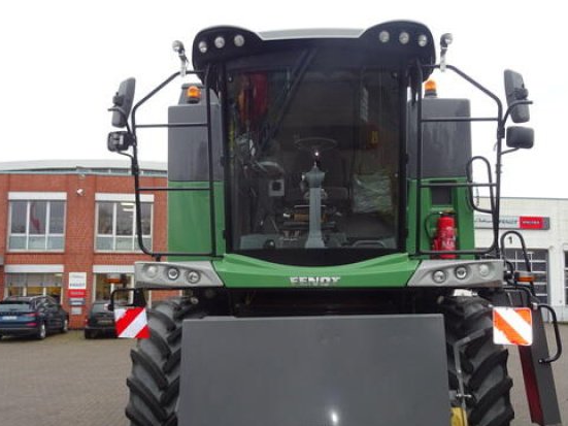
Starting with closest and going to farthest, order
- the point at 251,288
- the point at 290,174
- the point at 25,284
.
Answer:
the point at 251,288
the point at 290,174
the point at 25,284

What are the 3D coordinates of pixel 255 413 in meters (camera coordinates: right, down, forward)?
(-0.15, 1.04, 2.93)

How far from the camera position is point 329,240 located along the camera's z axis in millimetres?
4109

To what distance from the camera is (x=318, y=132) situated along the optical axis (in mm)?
4269

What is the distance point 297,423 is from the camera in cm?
289

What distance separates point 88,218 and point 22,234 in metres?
3.07

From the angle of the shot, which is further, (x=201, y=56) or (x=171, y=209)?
(x=171, y=209)

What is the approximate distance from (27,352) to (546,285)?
2324 cm

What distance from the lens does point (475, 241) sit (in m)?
4.91

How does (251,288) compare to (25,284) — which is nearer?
(251,288)

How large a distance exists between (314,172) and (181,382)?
1.93 meters

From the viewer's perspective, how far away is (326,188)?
14.2 ft

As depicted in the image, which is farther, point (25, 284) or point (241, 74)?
point (25, 284)

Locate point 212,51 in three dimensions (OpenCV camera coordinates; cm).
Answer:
(-47, -108, 390)

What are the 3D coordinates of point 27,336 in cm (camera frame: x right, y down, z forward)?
(-927, 448, 2071)

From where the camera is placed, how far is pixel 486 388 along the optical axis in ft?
11.4

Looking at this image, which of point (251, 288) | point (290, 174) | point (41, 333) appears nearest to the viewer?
point (251, 288)

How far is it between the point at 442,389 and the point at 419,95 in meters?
2.01

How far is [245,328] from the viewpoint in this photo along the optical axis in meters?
3.08

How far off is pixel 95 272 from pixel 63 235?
2231 millimetres

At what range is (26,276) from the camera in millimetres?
25643

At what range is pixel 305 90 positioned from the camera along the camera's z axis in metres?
4.09

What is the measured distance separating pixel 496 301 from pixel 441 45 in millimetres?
1739
